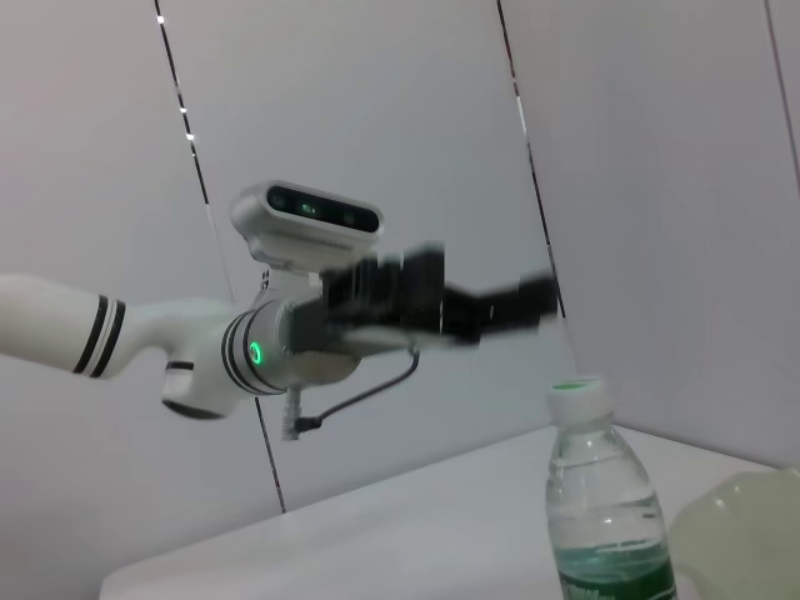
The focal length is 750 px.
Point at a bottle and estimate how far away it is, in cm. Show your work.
Position in the image: (604, 511)
Edge pixels: (546, 503), (650, 485)
Size in the image = sqrt((650 - 546)^2 + (503 - 485)^2) = 106 px
Real size: about 5.4 cm
Distance from the camera = focal length * real size / size in the image = 750 * 5.4 / 106 = 38.2 cm
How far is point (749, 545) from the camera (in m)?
0.50
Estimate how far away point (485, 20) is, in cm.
92.5
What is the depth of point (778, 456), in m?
0.69
